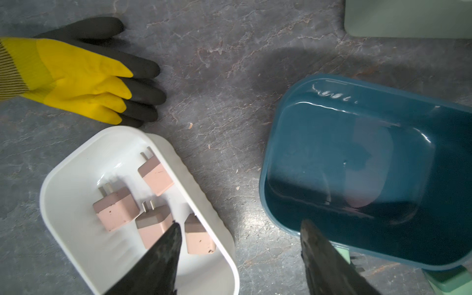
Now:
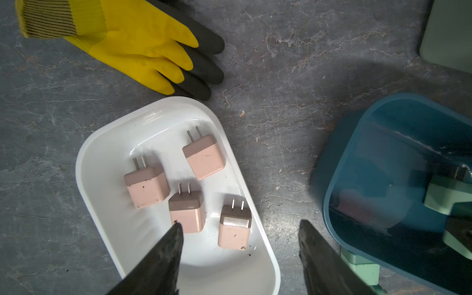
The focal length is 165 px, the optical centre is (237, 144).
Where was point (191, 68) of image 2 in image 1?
[130, 96]
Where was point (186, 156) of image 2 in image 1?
[142, 176]
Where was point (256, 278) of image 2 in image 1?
[226, 278]
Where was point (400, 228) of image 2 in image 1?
[367, 204]
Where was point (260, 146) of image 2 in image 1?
[213, 152]
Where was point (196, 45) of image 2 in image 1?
[131, 75]
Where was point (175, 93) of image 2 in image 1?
[122, 121]
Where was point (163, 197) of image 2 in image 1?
[130, 217]
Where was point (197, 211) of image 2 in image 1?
[162, 224]
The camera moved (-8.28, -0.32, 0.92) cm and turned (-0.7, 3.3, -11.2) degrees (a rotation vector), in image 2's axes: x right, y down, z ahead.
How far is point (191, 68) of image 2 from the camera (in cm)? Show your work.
In image 1: (130, 96)
Lens distortion: small, but non-square pixels can throw off triangulation
Depth by eye ≈ 19.9 cm
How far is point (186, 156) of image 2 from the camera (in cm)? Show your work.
In image 1: (142, 176)
Lens distortion: small
Corrected for the turn = (142, 176) rotated by (0.7, -3.3, 11.2) degrees = (125, 154)
Disparity in x = 125 - 186 = -61 px
Pixels from centre = 125 - 237 = -112 px
Depth = (focal length · move right - pixels from centre · move ahead) / disparity = (165 · (-8.28) - (-112) · 0.92) / (-61) = (-1366.2 - (-103.04)) / (-61) = -1263.16 / (-61) = 20.7 cm
